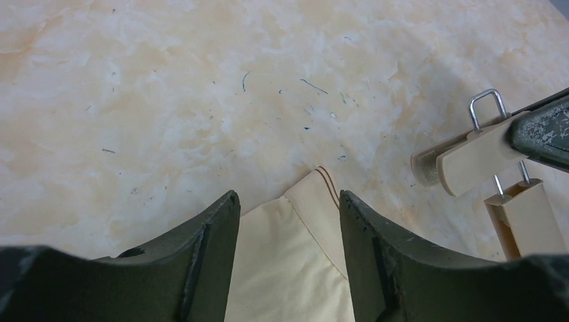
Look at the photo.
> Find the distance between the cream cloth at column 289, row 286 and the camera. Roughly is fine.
The range from the camera to the cream cloth is 176 mm.
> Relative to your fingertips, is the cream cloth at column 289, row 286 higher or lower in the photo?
The cream cloth at column 289, row 286 is lower in the photo.
